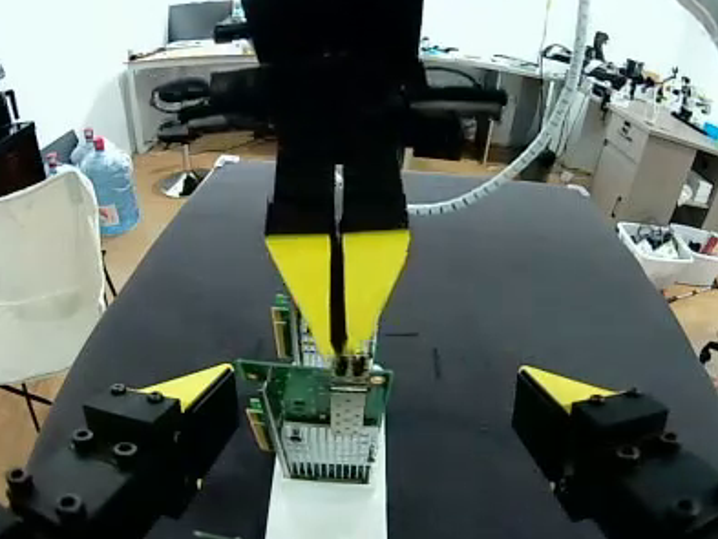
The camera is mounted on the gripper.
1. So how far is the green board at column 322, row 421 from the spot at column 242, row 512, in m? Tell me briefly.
Roughly 0.131 meters.
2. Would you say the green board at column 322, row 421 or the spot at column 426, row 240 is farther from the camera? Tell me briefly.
The spot at column 426, row 240, by depth.
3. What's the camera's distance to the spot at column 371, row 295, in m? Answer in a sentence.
I'd say 0.118 meters.
